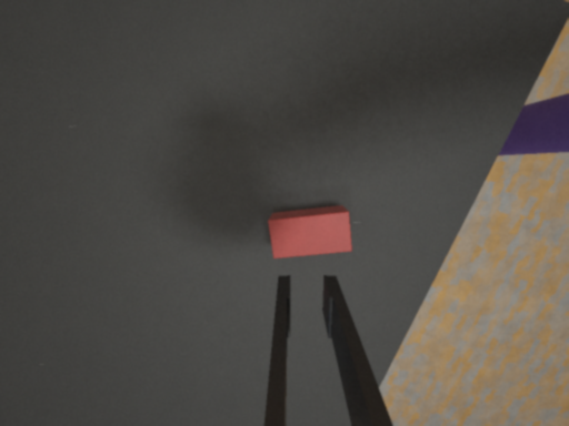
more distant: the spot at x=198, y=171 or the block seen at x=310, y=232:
The spot at x=198, y=171
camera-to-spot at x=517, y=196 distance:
87.7 centimetres
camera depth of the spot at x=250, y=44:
24.0 centimetres
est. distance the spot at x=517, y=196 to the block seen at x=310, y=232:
105.7 centimetres
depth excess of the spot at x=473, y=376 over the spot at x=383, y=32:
80.4 centimetres
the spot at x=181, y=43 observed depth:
24.4 centimetres
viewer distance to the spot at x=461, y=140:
24.3 centimetres
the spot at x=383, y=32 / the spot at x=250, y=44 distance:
13.1 centimetres
